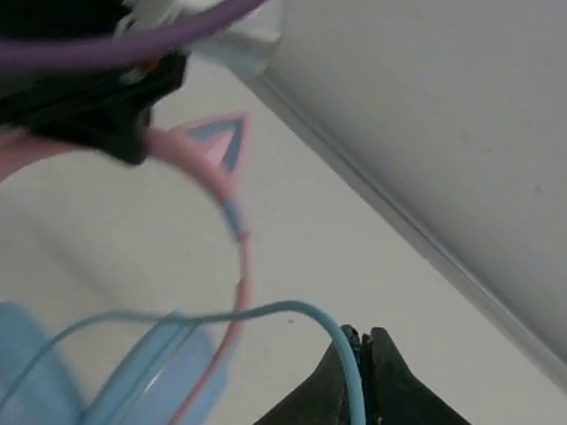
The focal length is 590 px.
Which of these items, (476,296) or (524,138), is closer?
(524,138)

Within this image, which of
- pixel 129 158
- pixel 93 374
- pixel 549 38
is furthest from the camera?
pixel 549 38

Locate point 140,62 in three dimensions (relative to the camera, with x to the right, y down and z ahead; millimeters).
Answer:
(-63, -66, 275)

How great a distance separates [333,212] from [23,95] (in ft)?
1.53

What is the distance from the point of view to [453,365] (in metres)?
0.65

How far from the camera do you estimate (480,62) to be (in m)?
0.66

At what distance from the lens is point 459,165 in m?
0.73

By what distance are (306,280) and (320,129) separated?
254 mm

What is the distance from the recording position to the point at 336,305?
2.123 feet

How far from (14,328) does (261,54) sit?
0.19 m

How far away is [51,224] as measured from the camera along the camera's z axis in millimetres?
599

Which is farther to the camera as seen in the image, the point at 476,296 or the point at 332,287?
the point at 476,296

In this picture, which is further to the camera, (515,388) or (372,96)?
(372,96)

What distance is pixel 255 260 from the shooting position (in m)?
0.65

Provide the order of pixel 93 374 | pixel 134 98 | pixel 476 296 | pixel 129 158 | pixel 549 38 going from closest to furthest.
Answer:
pixel 134 98 < pixel 129 158 < pixel 93 374 < pixel 549 38 < pixel 476 296

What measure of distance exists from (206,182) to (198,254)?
270 millimetres

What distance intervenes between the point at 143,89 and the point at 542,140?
1.662ft

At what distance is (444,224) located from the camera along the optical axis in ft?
2.59

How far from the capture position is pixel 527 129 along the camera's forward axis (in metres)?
0.65

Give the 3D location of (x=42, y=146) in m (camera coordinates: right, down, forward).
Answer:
(-0.131, -0.036, 0.345)

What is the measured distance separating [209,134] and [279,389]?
298 millimetres

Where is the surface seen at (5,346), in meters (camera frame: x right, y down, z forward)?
(-0.140, 0.068, 0.316)

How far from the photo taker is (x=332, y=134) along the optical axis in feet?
2.72
